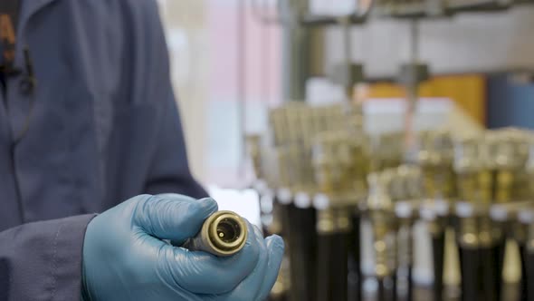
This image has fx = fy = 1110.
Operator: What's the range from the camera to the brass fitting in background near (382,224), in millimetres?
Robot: 1337 millimetres
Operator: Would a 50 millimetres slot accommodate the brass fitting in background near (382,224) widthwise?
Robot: Yes
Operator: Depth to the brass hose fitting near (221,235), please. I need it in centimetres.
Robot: 70.8 centimetres
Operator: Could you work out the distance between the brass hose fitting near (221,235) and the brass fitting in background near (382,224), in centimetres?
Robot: 65.2 centimetres
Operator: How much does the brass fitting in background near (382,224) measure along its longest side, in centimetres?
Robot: 12.5 centimetres
